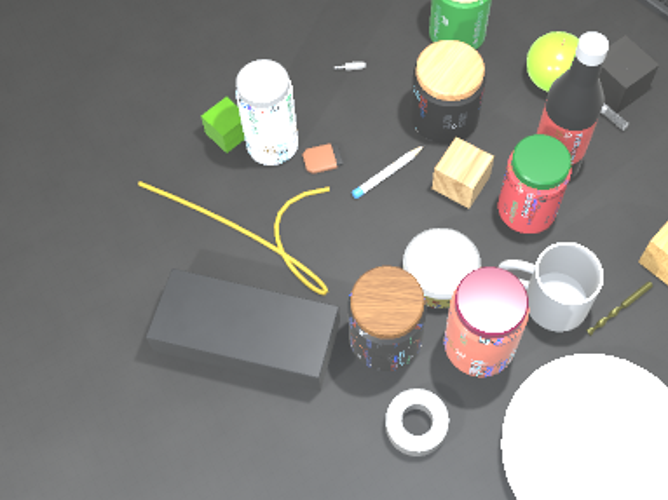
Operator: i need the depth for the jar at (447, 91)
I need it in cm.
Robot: The camera is 105.8 cm from the jar at (447, 91).
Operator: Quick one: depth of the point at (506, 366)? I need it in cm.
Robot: Approximately 102.7 cm.
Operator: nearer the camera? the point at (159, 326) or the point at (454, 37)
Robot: The point at (159, 326), it seems.
